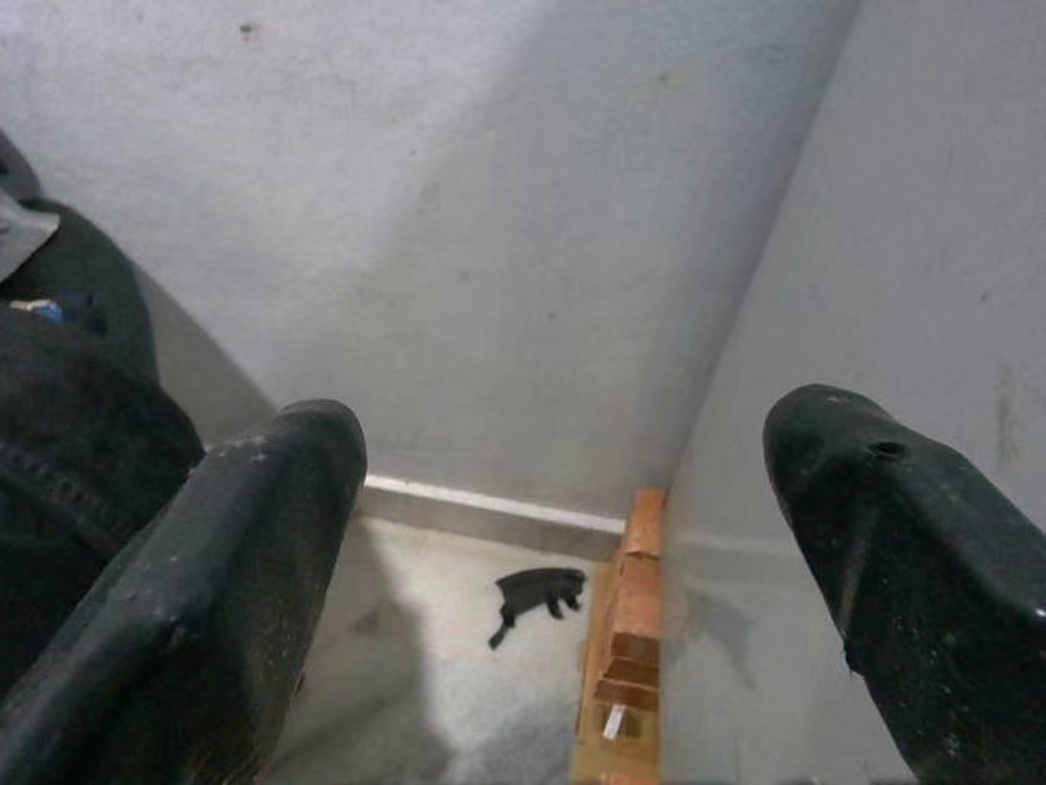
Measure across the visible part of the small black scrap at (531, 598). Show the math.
Real size ≈ 12.2 cm
Opposite edges: (501, 612), (585, 574)
Apparent size = √((585 − 501)² + (612 − 574)²) = 92 px
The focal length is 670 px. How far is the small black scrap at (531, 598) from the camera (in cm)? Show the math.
Distance from the camera = focal length × real size / apparent size = 670 × 12.2 / 92 = 88.8 cm
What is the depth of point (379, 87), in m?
0.525
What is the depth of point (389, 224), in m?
0.612
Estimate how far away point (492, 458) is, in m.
0.824
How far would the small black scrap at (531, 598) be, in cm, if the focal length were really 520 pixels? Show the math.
Distance from the camera = focal length × real size / apparent size = 520 × 12.2 / 92 = 69.0 cm
